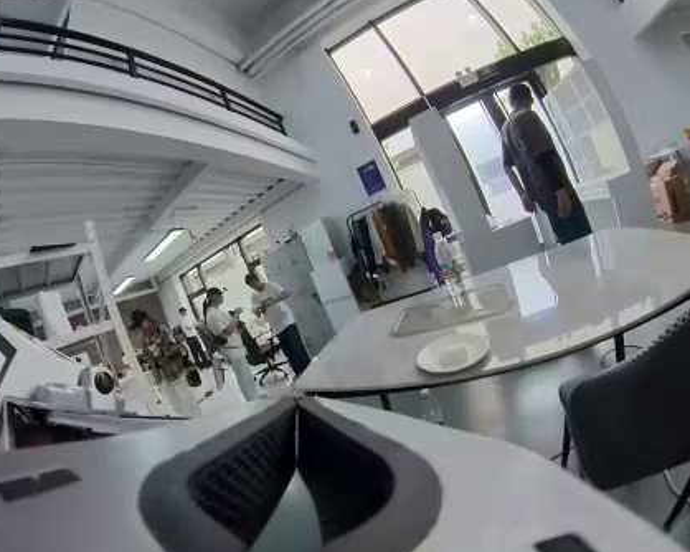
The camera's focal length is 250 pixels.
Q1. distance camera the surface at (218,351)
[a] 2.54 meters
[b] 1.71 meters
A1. a

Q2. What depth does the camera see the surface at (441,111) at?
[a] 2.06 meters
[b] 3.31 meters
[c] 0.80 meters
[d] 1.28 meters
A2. b

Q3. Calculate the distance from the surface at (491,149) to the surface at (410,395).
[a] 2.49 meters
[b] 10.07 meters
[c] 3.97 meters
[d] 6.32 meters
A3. c

